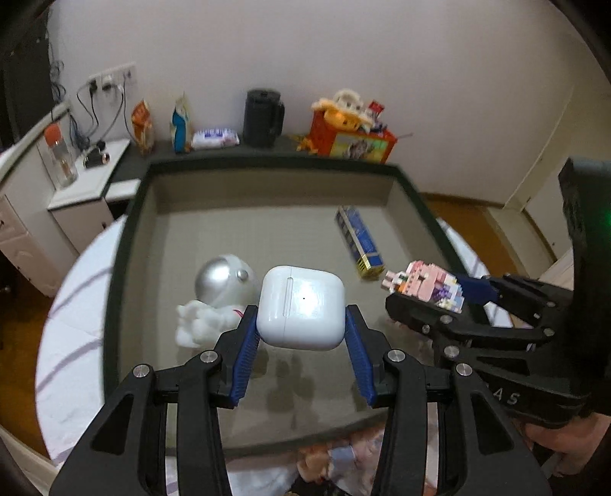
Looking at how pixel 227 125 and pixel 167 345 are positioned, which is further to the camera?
pixel 227 125

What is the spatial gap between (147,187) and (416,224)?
0.276 metres

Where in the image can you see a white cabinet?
[88,183]

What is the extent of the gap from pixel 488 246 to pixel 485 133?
3.201 ft

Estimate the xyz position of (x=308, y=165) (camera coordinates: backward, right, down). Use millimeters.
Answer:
(-233, 9, -89)

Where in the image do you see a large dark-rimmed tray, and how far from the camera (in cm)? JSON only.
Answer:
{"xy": [126, 244], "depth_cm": 14.0}

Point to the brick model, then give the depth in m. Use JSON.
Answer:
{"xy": [428, 288], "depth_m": 0.149}

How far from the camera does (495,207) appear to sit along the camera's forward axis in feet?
6.733

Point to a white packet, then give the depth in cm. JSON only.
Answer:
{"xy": [216, 137], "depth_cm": 83.1}

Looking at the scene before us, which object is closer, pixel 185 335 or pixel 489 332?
pixel 489 332

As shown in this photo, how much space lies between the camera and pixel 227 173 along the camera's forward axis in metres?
0.216

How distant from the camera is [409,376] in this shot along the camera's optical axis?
6.1 cm

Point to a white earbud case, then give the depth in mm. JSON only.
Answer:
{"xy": [301, 307], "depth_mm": 102}

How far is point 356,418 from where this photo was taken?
13.9cm

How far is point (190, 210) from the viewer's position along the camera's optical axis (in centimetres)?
22.5

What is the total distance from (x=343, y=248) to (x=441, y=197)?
1.889 m

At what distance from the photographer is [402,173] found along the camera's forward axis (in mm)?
248

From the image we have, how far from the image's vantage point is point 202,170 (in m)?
0.206

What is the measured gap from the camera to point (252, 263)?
20.4 cm

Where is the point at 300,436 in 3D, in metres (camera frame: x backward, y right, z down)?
(-0.127, 0.001, 0.130)

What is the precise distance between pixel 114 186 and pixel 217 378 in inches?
35.04

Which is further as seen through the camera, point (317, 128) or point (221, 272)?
point (317, 128)

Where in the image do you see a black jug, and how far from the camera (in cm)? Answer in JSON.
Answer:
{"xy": [264, 118], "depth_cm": 77.2}
